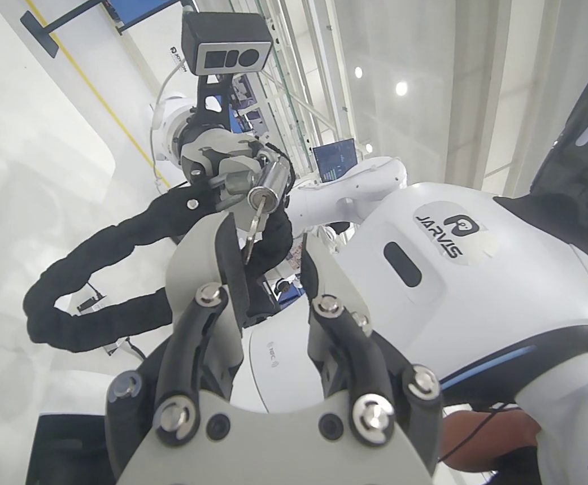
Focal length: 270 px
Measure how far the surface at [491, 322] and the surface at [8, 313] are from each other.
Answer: Around 474mm
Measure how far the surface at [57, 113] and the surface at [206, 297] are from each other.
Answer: Around 586mm
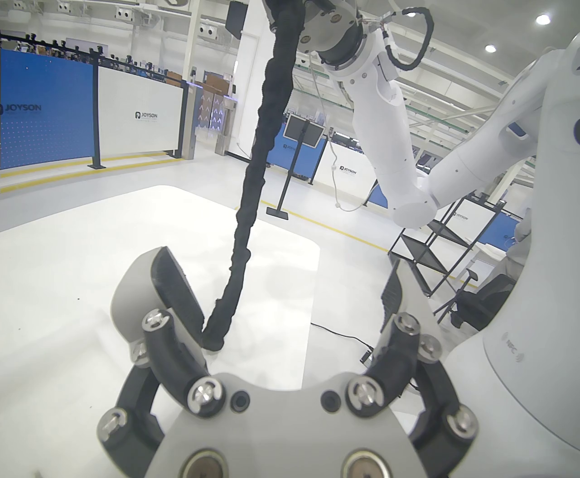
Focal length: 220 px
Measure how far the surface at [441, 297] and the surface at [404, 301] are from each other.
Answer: Around 2841mm
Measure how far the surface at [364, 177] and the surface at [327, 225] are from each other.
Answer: Around 2043mm
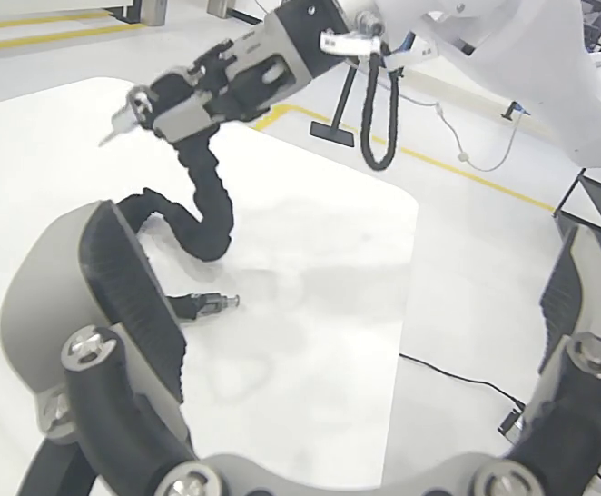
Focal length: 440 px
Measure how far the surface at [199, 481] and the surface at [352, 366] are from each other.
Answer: Around 347mm
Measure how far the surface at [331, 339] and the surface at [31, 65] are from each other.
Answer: Around 3001mm
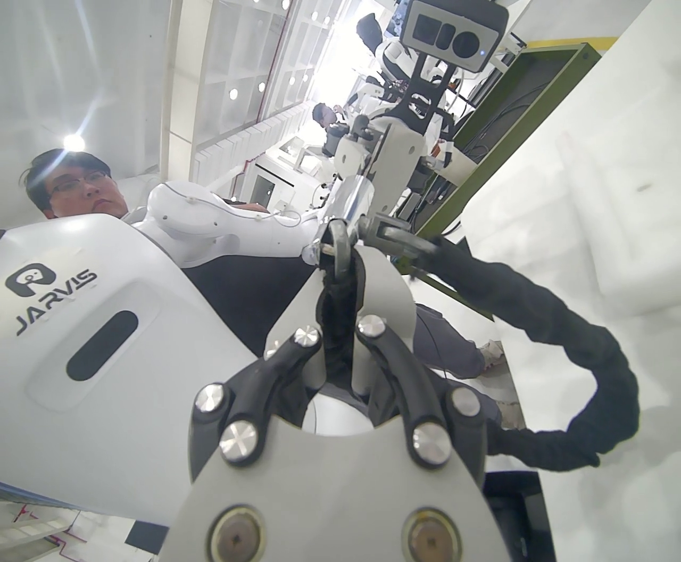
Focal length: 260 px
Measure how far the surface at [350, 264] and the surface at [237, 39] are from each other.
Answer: Around 5968mm
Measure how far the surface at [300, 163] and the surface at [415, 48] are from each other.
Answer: Around 6534mm
